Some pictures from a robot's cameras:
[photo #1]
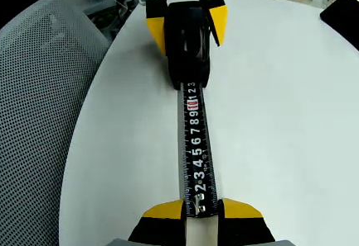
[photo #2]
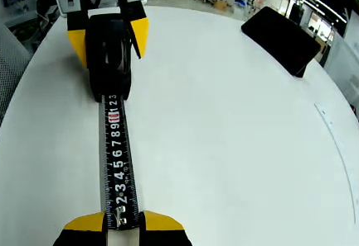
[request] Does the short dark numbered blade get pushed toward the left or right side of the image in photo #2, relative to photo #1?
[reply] Left
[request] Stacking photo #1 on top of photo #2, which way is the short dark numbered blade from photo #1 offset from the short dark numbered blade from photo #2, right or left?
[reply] Right
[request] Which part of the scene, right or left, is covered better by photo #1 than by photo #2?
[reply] Left
